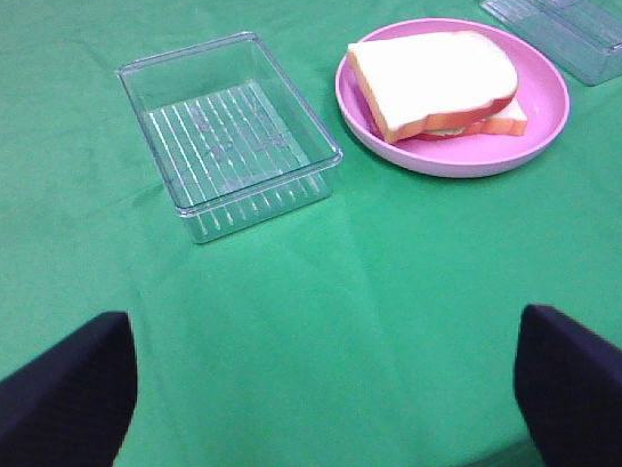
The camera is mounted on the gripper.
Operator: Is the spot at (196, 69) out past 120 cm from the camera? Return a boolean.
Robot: false
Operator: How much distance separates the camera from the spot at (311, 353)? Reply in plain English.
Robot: It's 38.7 cm away.
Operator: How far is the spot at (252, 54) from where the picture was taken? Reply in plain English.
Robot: Approximately 53.8 cm.
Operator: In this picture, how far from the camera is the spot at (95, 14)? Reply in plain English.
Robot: Around 63.8 cm.
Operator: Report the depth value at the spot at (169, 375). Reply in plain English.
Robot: The camera is 38.0 cm from the spot at (169, 375).
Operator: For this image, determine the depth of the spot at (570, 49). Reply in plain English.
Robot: I'd say 55.5 cm.
